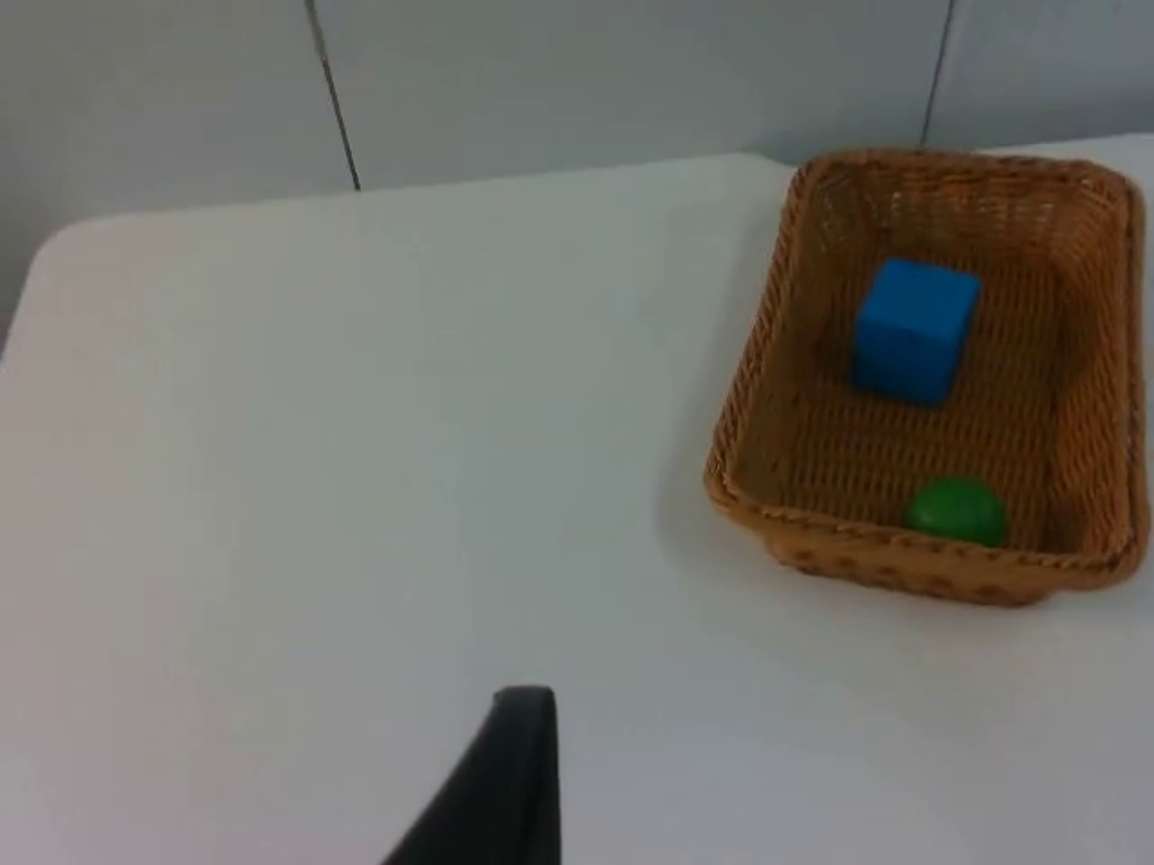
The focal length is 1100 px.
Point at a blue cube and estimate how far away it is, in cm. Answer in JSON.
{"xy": [915, 314], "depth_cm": 56.8}
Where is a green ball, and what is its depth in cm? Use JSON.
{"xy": [960, 509], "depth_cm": 50.7}
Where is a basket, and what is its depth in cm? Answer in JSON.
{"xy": [819, 464], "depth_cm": 58.3}
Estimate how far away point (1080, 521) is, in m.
0.52
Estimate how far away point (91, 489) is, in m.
0.61
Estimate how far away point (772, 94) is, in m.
0.74
